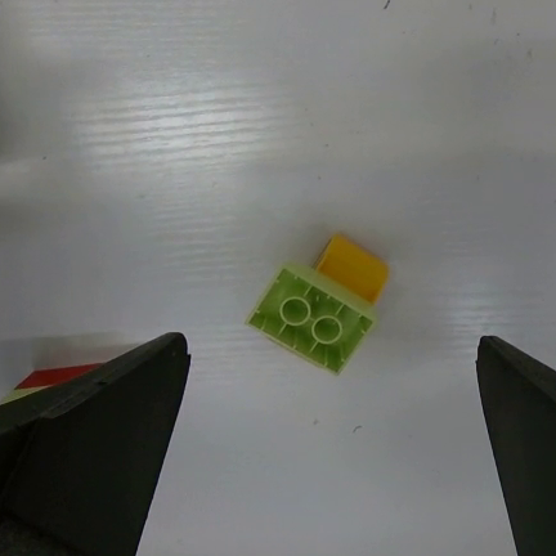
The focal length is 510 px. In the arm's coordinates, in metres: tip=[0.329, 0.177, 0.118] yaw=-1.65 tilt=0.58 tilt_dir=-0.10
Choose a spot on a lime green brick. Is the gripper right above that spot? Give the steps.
Lime green brick: pixel (305, 312)
Going straight down, the gripper lands at: (334, 279)
Error right in the image ~ -0.012 m
Error up in the image ~ -0.014 m
Image right, in the arm's axes = (cos(yaw), sin(yaw)) = (cos(-1.65), sin(-1.65)) = (-0.079, -0.997)
Image up, in the arm's axes = (-sin(yaw), cos(yaw)) = (0.997, -0.079)
Move = error right * image right + error up * image up = -0.012 * (-0.079, -0.997) + (-0.014) * (0.997, -0.079) = (-0.013, 0.013) m
Target = tip + move = (0.329, 0.177) + (-0.013, 0.013) = (0.316, 0.190) m
Distance to move = sqrt((-0.013)**2 + 0.013**2) = 0.018 m
Lined up (within 0.02 m)? 0.018 < 0.02, so yes
